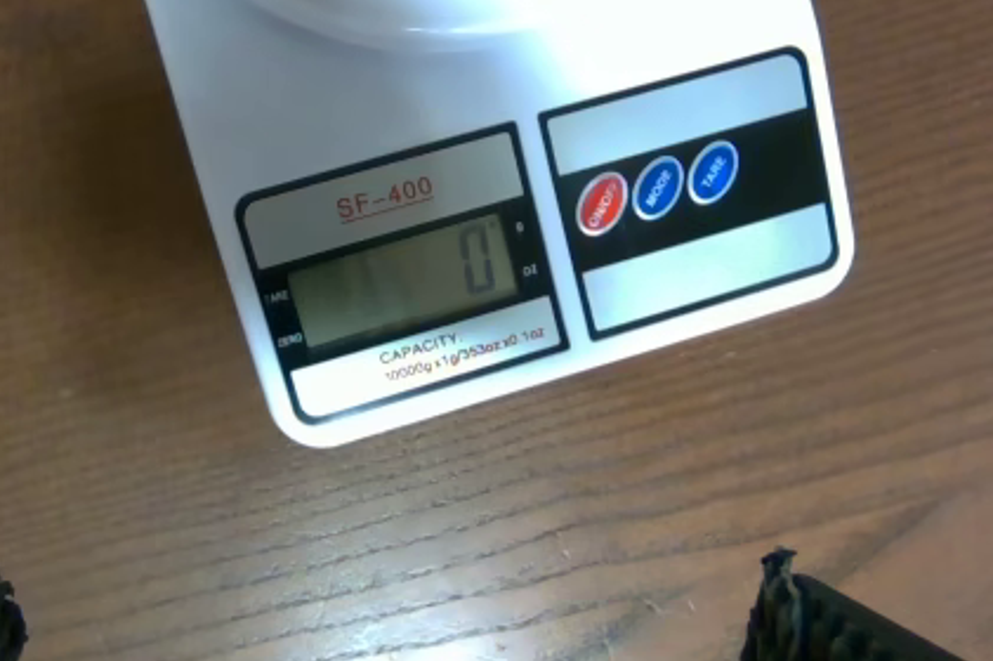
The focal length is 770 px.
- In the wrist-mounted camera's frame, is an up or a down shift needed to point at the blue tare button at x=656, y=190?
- Up.
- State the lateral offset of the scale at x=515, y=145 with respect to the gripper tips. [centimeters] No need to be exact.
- 3cm right.
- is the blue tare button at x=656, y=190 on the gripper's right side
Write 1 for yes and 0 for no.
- 1
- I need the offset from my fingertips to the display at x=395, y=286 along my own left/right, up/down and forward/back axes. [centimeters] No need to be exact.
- 0cm right, then 1cm up, then 10cm forward.
